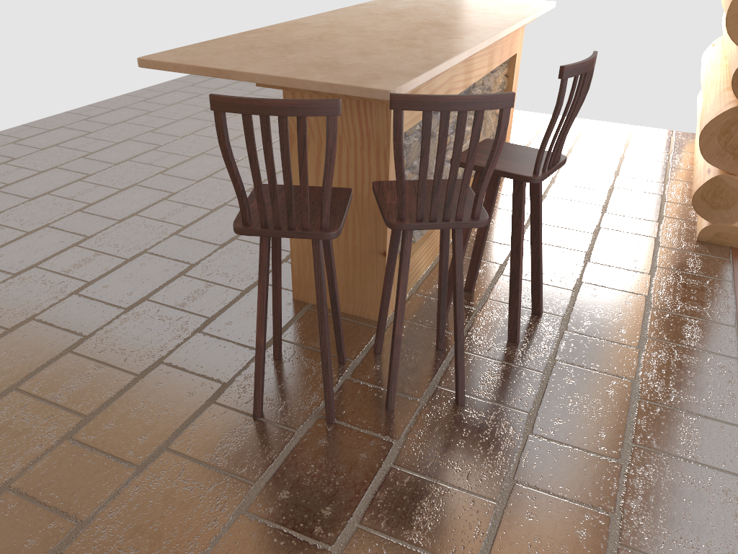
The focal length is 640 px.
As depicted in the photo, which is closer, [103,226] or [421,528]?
[421,528]

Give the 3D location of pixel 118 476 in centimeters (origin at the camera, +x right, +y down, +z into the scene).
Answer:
(-92, 73, 235)

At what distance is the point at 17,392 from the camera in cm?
274

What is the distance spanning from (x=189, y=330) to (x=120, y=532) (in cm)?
119

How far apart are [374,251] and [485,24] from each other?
1.64m

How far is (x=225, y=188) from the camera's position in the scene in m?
4.79

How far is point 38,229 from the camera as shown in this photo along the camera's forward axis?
413 centimetres

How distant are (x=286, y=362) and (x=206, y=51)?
1456 millimetres

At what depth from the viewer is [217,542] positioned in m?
2.11

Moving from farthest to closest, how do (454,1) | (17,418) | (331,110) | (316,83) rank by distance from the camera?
(454,1) > (17,418) > (316,83) > (331,110)

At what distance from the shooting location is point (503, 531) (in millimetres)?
2165

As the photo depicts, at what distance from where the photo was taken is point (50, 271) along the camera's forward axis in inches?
144

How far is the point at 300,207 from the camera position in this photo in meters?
2.38

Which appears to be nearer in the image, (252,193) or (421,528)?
(421,528)

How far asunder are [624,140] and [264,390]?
15.3 ft

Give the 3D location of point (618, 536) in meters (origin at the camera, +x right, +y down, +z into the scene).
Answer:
(0.84, 0.87, 2.16)

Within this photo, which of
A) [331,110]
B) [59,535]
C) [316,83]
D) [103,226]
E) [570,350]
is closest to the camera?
[331,110]

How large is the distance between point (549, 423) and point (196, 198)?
3053 millimetres

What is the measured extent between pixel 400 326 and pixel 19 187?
3.59 meters

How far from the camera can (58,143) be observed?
5.62 m

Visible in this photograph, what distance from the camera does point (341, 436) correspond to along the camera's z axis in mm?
2547

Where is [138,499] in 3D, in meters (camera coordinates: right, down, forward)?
(-0.82, 0.78, 2.26)
